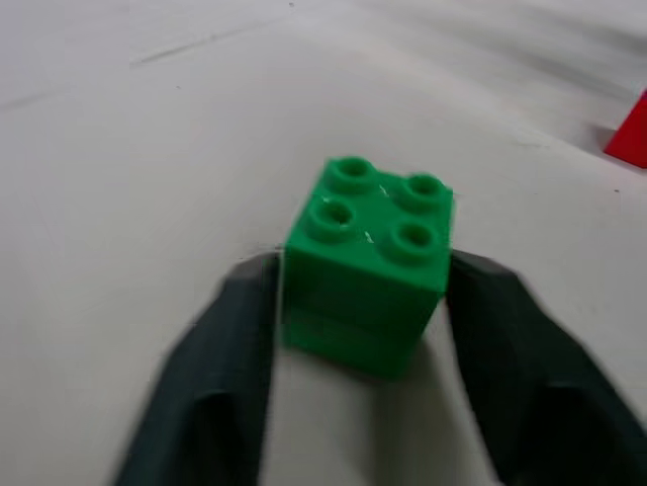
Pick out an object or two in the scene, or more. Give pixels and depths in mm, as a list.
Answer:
- green cube [369, 267]: 81 mm

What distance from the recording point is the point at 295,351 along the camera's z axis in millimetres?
100

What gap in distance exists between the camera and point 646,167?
17.5 centimetres

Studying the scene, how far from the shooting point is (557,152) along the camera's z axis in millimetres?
179

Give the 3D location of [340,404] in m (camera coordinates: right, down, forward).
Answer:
(0.004, 0.037, 0.091)

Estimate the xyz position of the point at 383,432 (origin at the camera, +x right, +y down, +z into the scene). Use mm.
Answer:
(13, 42, 88)

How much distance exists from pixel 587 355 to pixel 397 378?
42 mm

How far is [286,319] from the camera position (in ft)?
0.32

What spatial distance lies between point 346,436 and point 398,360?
0.82 inches

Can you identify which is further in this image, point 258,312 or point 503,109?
point 503,109

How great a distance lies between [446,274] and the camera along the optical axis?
8.0 centimetres

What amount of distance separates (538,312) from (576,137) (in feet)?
0.52

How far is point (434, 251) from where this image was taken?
81mm

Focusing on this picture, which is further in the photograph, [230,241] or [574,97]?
[574,97]

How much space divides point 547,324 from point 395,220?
0.113 feet

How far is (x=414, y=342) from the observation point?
0.09m

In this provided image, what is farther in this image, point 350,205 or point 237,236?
point 237,236

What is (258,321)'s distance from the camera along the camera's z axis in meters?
0.07
